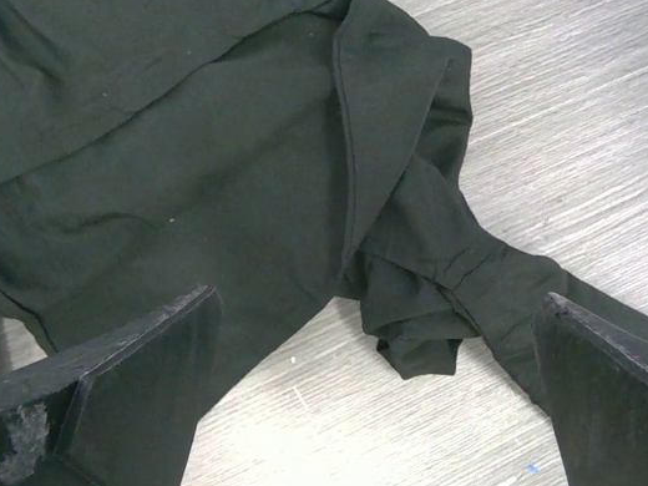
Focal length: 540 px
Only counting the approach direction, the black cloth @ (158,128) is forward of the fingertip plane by 6.4 inches.
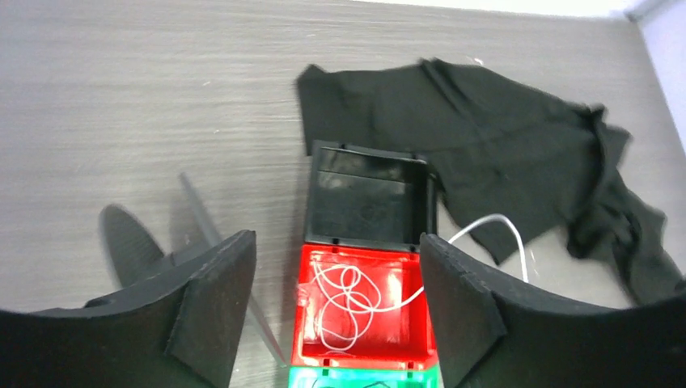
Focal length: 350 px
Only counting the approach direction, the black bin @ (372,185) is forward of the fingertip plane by 9.6 inches.
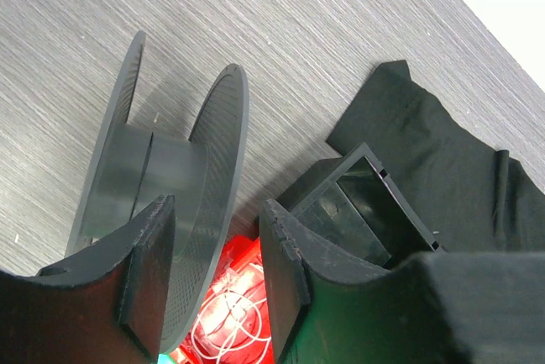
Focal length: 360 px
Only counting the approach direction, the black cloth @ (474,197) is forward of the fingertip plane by 6.5 inches.
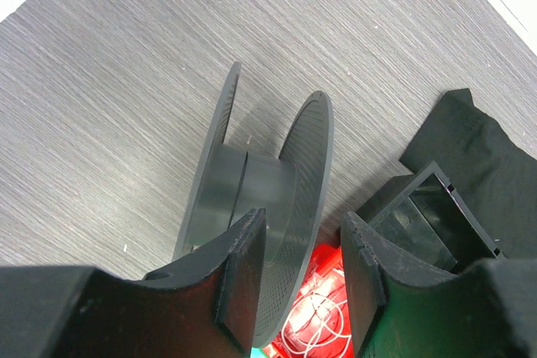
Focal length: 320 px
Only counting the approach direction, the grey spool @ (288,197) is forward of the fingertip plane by 2.2 inches.
